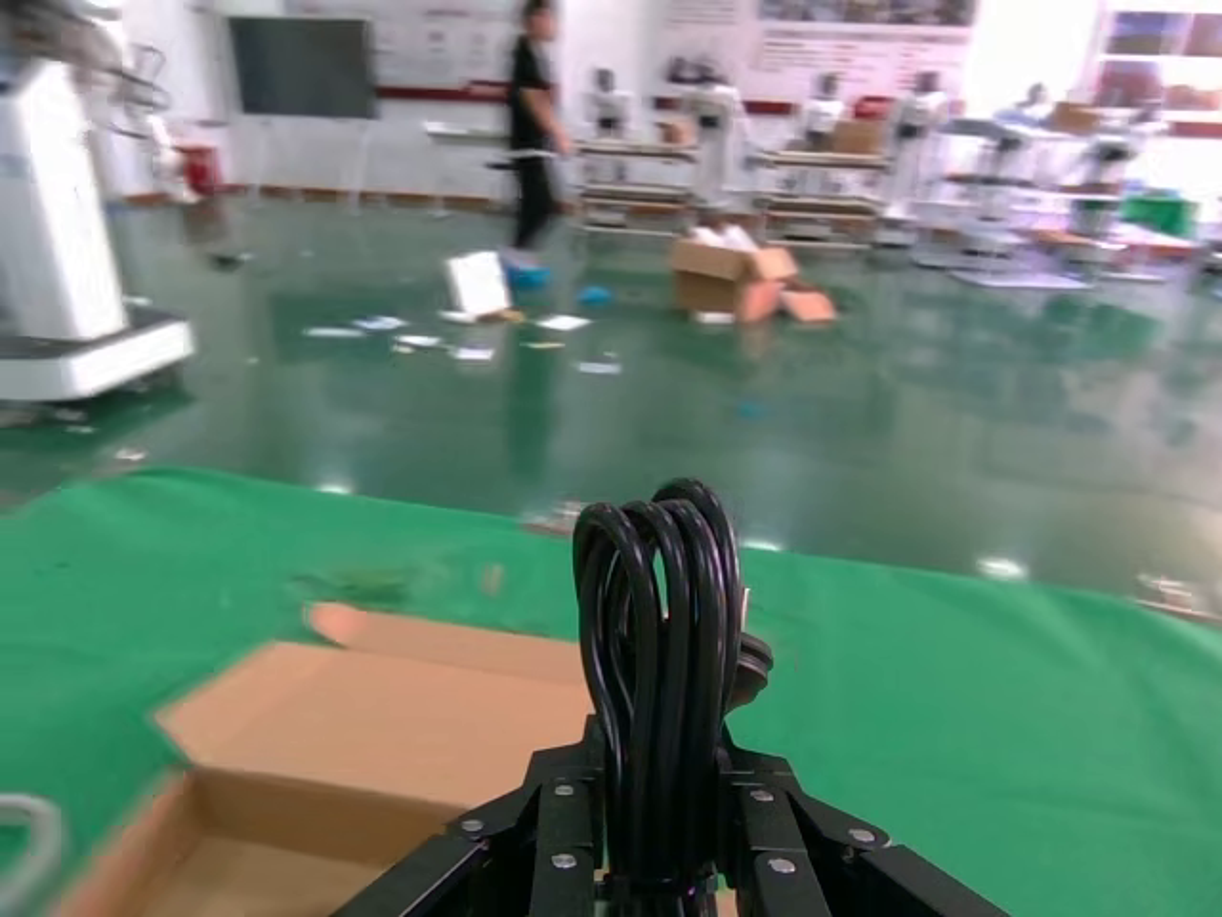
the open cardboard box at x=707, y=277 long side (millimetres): 644
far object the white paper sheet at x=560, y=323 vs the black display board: black display board
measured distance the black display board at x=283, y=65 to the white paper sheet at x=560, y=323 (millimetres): 4301
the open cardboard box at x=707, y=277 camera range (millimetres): 4337
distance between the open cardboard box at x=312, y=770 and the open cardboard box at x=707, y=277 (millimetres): 4161
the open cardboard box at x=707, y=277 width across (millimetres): 350
